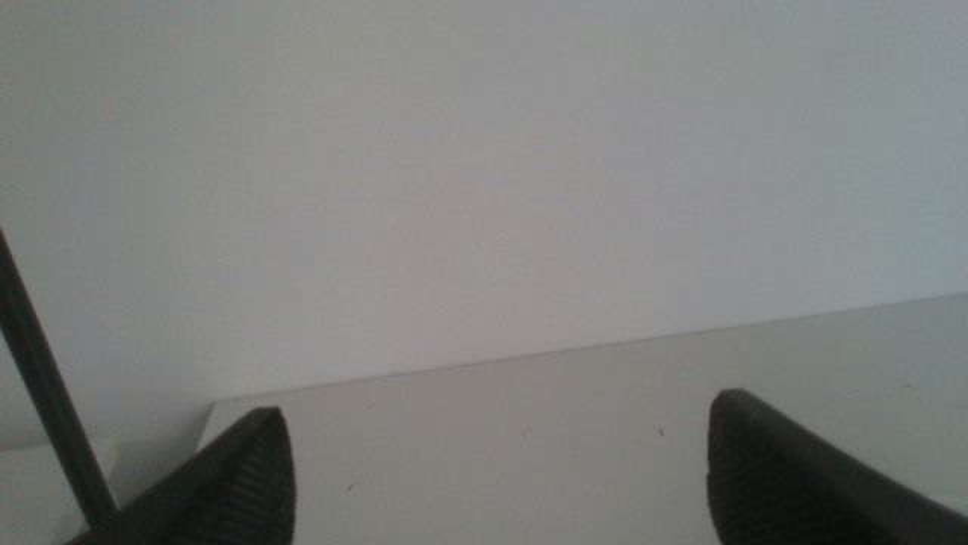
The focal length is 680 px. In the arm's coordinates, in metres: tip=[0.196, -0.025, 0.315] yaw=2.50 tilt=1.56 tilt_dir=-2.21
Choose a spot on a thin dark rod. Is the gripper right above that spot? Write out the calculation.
Thin dark rod: pixel (44, 395)
Spot straight below the gripper: below the picture
Error right in the picture: about -0.268 m
Error up in the picture: about 0.245 m
Picture right, in the arm's axes = (cos(yaw), sin(yaw)) = (cos(2.50), sin(2.50)) = (-0.801, 0.598)
Picture up, in the arm's axes = (-sin(yaw), cos(yaw)) = (-0.598, -0.801)
Move = error right * picture right + error up * picture up = -0.268 * (-0.801, 0.598) + 0.245 * (-0.598, -0.801) = (0.068, -0.357) m
New position = tip + move = (0.196, -0.025) + (0.068, -0.357) = (0.264, -0.382) m
Length of the move = sqrt(0.068^2 + (-0.357)^2) = 0.363 m
Lined up (within 0.02 m)? 0.363 >= 0.02, so no
